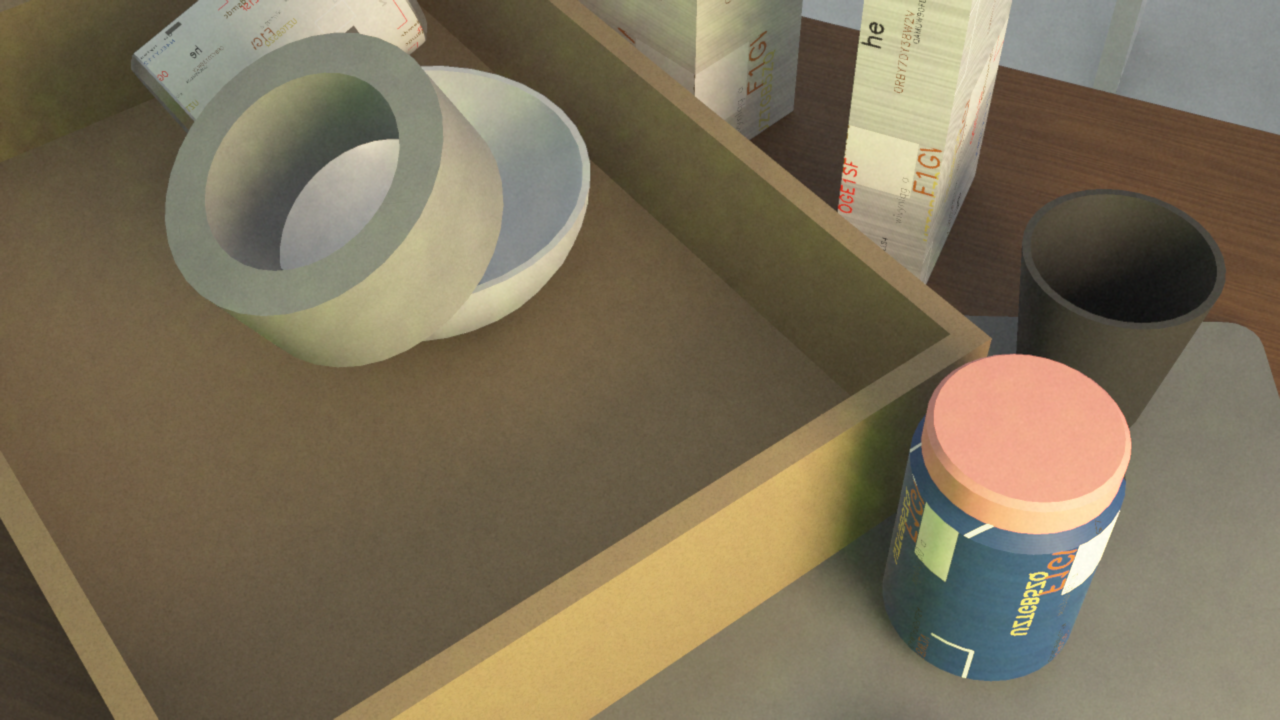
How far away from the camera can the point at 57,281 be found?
0.634 metres

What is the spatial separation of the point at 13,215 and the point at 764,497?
382mm

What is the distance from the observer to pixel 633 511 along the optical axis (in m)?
0.552

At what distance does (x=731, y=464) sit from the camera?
1.858 ft

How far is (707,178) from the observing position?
601mm

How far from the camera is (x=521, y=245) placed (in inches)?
25.02

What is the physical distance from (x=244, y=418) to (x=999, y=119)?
374 mm

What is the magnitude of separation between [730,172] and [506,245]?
0.362 feet

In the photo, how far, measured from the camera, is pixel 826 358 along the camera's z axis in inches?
23.23

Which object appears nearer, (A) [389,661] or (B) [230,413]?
(A) [389,661]

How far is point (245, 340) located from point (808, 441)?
0.254 meters

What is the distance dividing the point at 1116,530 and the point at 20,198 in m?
0.488

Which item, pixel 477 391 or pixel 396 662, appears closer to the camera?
pixel 396 662

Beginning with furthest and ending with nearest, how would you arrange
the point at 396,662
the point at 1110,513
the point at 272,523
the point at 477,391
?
the point at 477,391 → the point at 272,523 → the point at 396,662 → the point at 1110,513

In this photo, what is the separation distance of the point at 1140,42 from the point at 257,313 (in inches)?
74.99

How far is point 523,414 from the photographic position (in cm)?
58.3

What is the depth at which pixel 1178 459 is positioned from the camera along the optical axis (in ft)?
1.870

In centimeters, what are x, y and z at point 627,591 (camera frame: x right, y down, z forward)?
(-0.4, 7.1, 46.0)

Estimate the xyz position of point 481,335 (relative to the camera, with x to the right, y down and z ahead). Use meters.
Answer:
(-0.065, -0.010, 0.611)

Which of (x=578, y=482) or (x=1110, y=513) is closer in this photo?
(x=1110, y=513)

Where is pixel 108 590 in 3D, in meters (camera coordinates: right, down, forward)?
(-0.190, 0.082, 0.532)

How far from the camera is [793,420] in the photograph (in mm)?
580

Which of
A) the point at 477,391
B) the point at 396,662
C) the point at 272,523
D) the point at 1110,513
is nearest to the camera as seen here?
the point at 1110,513
